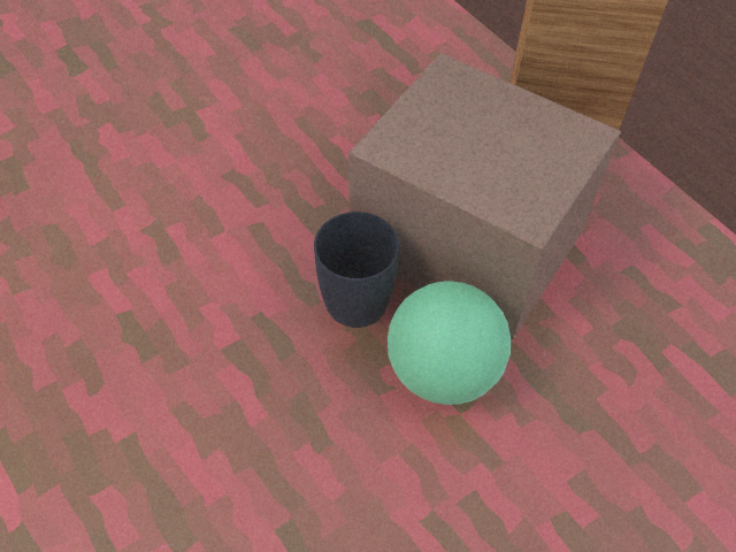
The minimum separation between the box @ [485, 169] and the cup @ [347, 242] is 5 mm.
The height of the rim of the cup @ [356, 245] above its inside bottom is 54 mm.
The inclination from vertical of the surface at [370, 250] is 4°.
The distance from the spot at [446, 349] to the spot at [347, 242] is 105 mm.
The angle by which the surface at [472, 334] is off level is 25°.
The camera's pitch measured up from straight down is 34°.
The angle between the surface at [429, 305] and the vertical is 66°.
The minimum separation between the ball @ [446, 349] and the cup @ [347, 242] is 13 mm.
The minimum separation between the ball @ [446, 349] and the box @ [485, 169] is 7 mm.
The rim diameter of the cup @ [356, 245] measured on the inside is 45 mm.
